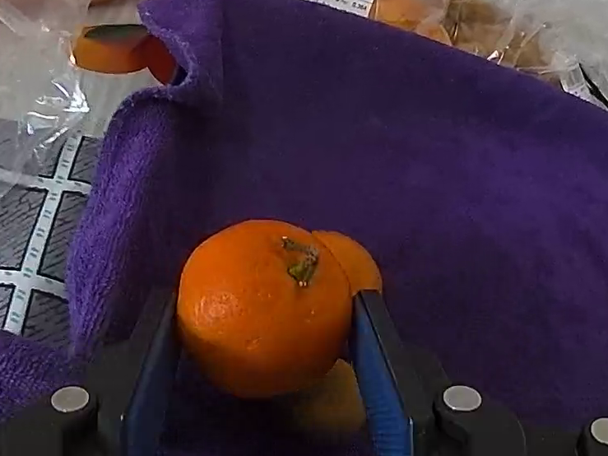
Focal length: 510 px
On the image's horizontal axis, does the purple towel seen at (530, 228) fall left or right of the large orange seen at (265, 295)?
right

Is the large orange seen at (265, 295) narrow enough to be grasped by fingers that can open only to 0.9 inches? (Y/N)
N

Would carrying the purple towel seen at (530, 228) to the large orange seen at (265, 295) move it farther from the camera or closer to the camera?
closer

